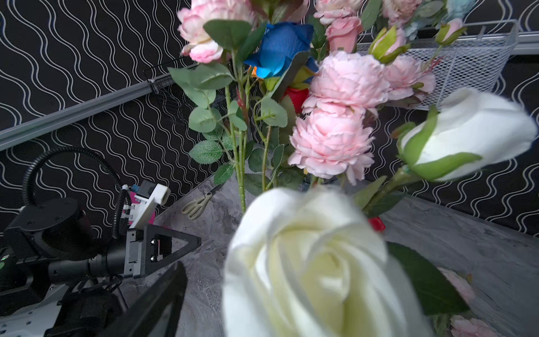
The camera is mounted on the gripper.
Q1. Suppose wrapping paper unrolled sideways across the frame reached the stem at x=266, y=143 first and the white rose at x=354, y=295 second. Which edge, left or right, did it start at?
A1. Left

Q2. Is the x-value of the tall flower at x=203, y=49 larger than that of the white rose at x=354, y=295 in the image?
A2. No

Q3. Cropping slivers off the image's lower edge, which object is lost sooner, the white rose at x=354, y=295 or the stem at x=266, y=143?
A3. The white rose

